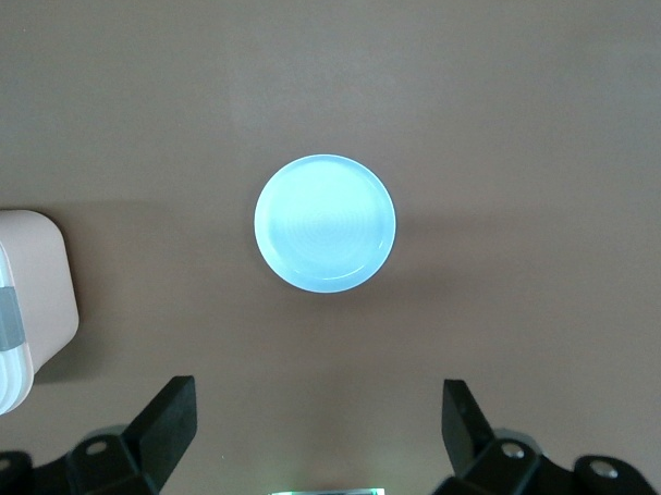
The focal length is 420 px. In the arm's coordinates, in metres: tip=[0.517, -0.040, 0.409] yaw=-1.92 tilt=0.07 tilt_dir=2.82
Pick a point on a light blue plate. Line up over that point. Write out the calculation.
Light blue plate: at (325, 222)
Spot straight below the gripper: (339, 224)
Offset right in the image: about -0.019 m
Offset up in the image: about 0.003 m
Image right, in the arm's axes = (cos(yaw), sin(yaw)) = (cos(-1.92), sin(-1.92)) = (-0.342, -0.940)
Image up, in the arm's axes = (-sin(yaw), cos(yaw)) = (0.940, -0.342)
Move = offset right * image right + offset up * image up = -0.019 * (-0.342, -0.940) + 0.003 * (0.940, -0.342) = (0.009, 0.017) m
Goal = tip + move = (0.517, -0.040) + (0.009, 0.017) = (0.526, -0.023) m
Distance to move = sqrt(0.009^2 + 0.017^2) = 0.019 m
Lined up already (within 0.02 m)? 0.019 < 0.02, so yes
